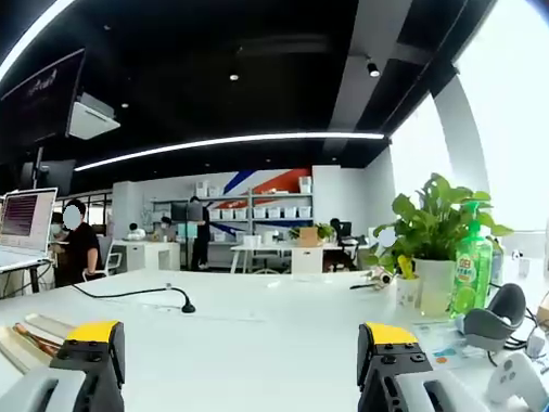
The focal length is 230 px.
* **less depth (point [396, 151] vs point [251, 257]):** Point [396, 151].
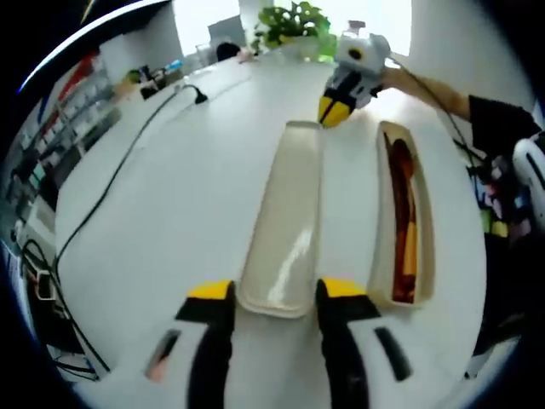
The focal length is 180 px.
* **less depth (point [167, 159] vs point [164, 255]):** Point [164, 255].
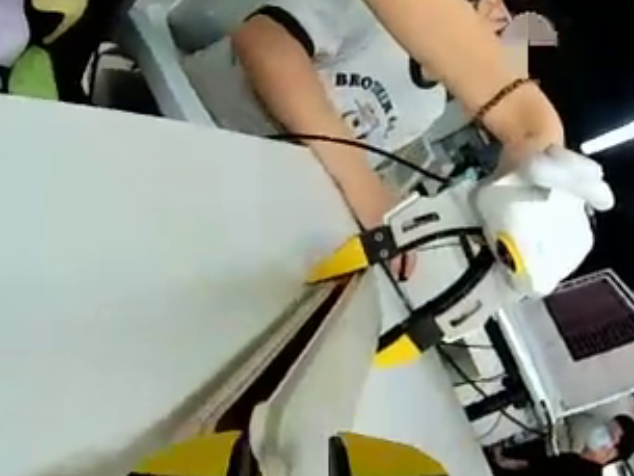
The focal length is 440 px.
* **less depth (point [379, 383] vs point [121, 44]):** Point [379, 383].
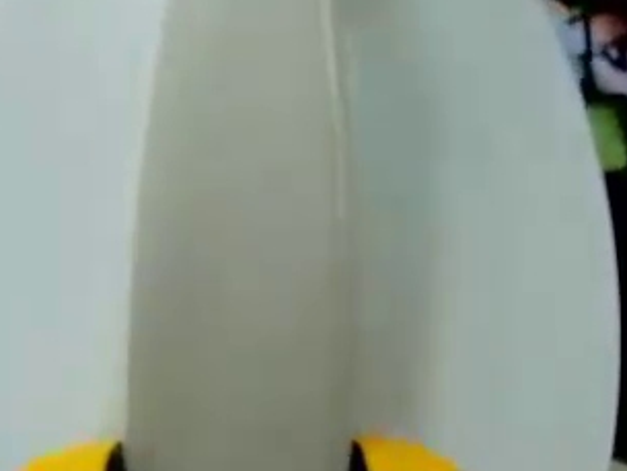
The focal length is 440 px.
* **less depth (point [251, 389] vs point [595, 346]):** Point [251, 389].
